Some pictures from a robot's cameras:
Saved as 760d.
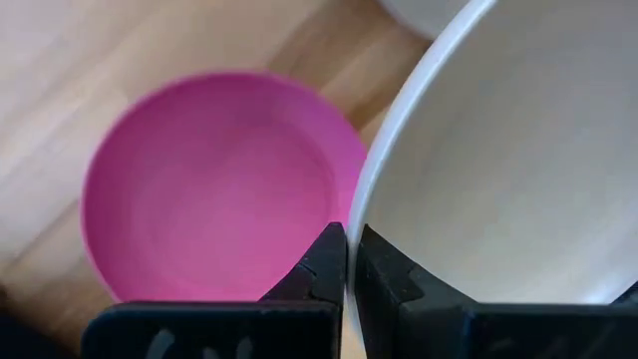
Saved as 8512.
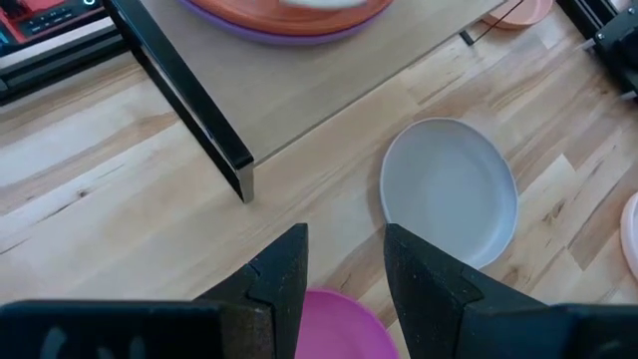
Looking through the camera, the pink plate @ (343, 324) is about 32.8 cm away.
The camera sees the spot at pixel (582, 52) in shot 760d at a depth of 10.5 cm.
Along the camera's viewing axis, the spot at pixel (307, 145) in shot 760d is 24.0 cm out.
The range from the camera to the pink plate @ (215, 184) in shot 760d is 23.3 cm.
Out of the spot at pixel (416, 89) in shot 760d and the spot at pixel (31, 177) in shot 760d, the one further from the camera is the spot at pixel (31, 177) in shot 760d.
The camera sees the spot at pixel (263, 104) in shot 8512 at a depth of 21.2 cm.
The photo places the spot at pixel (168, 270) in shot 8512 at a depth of 30.8 cm.
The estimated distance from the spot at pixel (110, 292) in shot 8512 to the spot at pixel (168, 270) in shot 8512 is 5.2 cm.
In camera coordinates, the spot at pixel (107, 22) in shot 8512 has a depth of 33.4 cm.
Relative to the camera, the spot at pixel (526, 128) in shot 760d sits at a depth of 11.9 cm.
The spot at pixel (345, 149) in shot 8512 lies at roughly 38.3 cm from the camera.
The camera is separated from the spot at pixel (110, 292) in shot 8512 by 29.2 cm.
